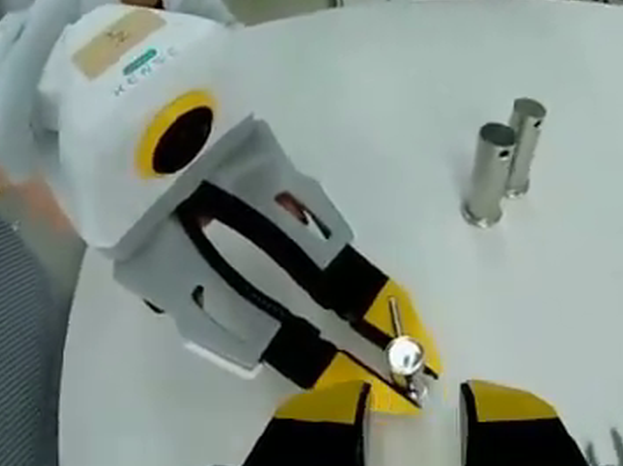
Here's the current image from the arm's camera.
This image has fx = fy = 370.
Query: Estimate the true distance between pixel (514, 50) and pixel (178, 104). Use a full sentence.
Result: The vector from pixel (514, 50) to pixel (178, 104) has a length of 37.3 cm.
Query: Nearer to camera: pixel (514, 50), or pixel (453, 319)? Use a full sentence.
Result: Comparing pixel (514, 50) and pixel (453, 319), the smaller distance from the camera belongs to pixel (453, 319).
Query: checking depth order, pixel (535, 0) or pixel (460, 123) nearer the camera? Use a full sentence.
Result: The nearer to the camera, of pixel (535, 0) and pixel (460, 123), is pixel (460, 123).
